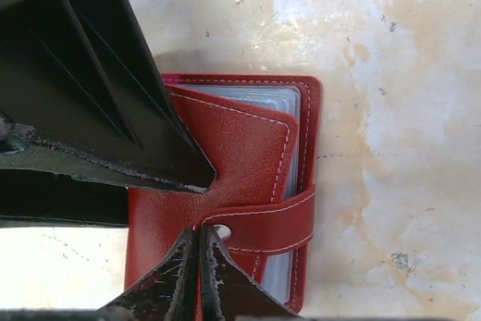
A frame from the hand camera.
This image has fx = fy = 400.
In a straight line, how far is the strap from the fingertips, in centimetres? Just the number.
2.7
